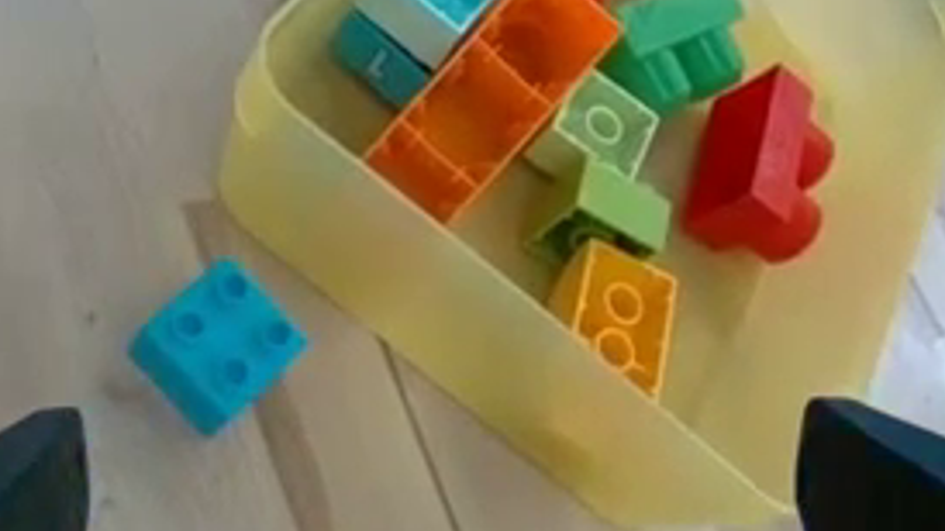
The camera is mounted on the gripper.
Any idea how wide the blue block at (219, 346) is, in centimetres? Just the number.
3.5
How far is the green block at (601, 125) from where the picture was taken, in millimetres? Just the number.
365
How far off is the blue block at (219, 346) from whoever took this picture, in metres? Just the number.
0.284
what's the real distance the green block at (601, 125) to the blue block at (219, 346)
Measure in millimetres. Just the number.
155
